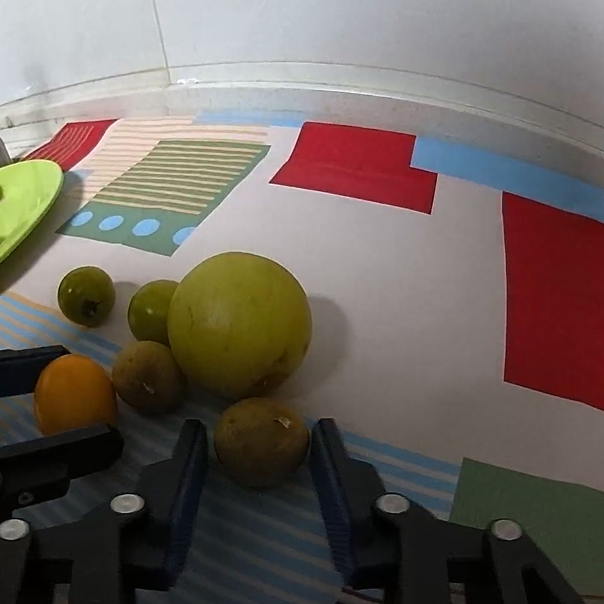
Q1. To bring the large yellow-green fruit near <240, 319> horizontally closer to the orange near <75, 393>, is moving it rightward in the image the wrong way?
A1. Yes.

Q2. After rotating the image 360 degrees, does the orange near <75, 393> appear to the left of the large yellow-green fruit near <240, 319>?
A2. Yes.

